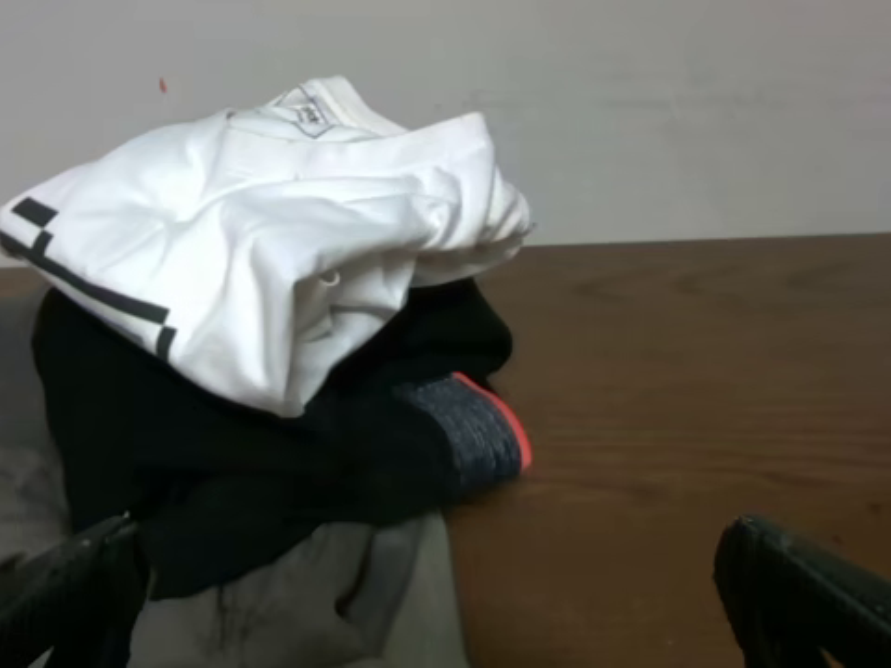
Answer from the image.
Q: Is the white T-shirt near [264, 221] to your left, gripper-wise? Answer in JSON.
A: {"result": true}
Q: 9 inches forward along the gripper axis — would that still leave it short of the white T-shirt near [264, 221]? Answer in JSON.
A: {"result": false}
